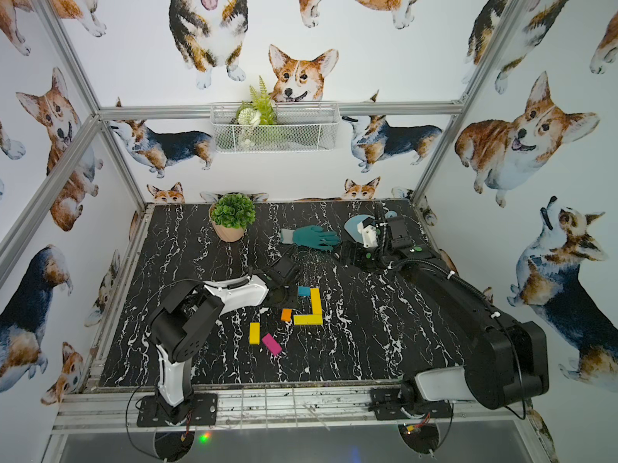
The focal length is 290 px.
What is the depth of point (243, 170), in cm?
116.3
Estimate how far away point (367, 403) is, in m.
0.774
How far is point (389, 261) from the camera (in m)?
0.641
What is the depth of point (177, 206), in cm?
123.9
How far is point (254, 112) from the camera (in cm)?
84.1
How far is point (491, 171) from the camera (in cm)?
87.7
